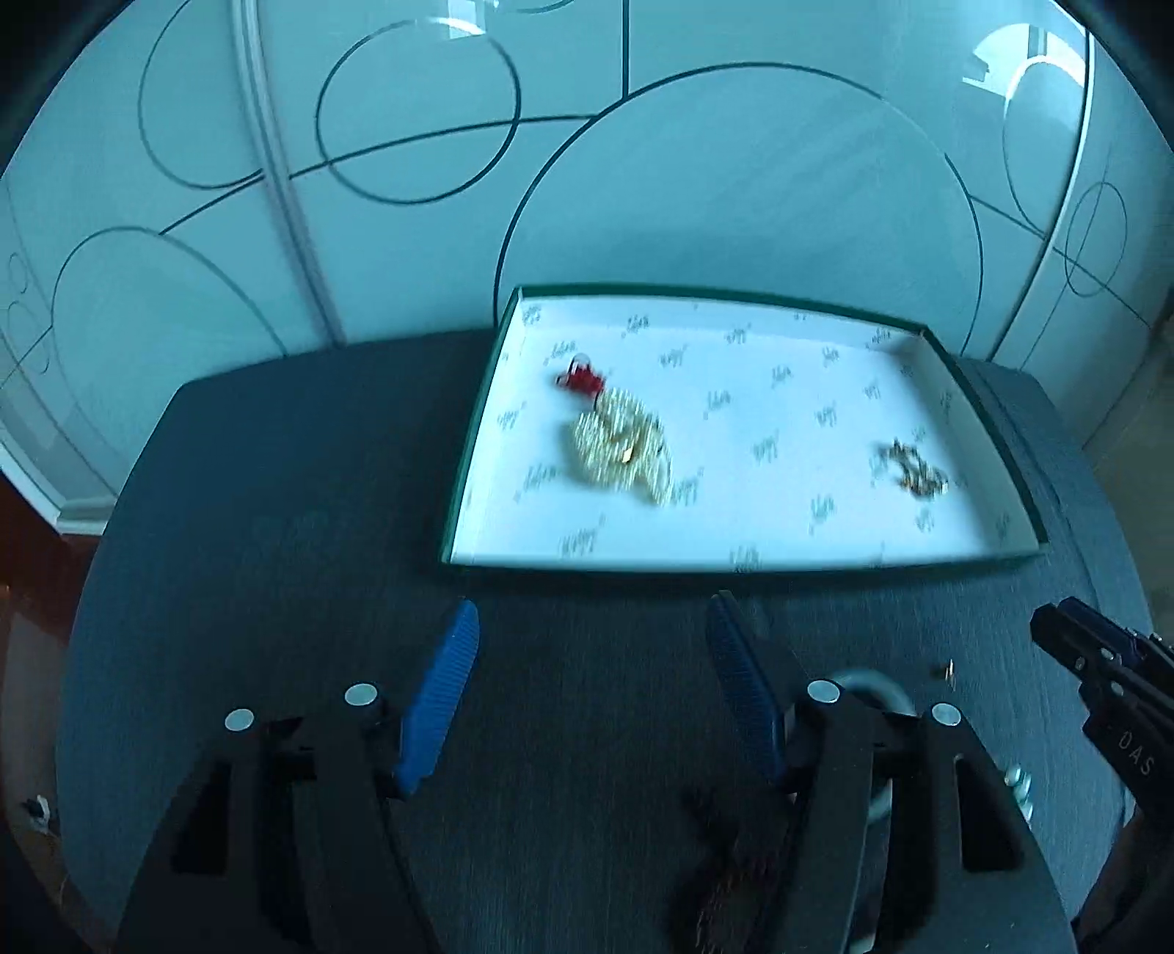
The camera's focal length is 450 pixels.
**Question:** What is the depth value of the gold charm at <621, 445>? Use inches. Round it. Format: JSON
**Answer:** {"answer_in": 9}

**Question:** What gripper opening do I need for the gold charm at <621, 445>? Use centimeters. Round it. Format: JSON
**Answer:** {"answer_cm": 5}

